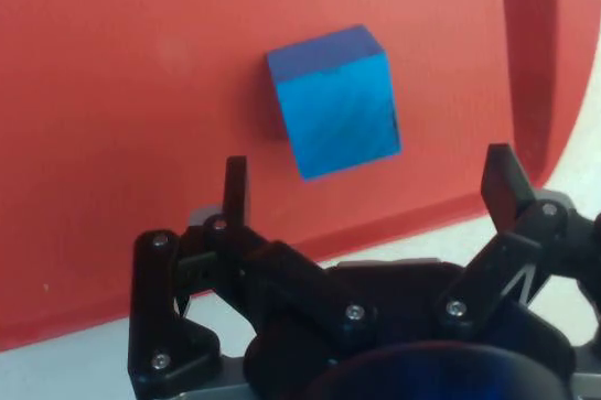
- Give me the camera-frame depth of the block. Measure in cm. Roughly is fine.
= 29
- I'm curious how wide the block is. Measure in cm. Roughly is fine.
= 5
